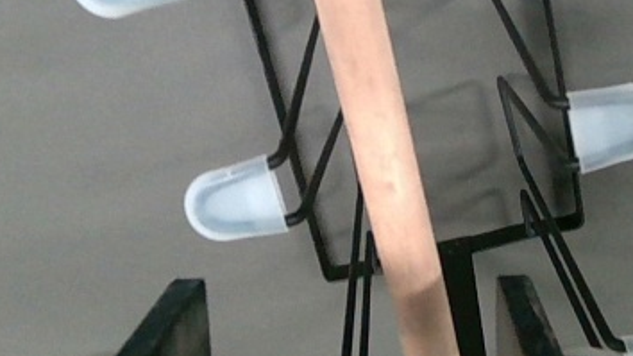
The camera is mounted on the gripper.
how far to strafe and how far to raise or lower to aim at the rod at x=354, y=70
1 mm to the right / 65 mm up

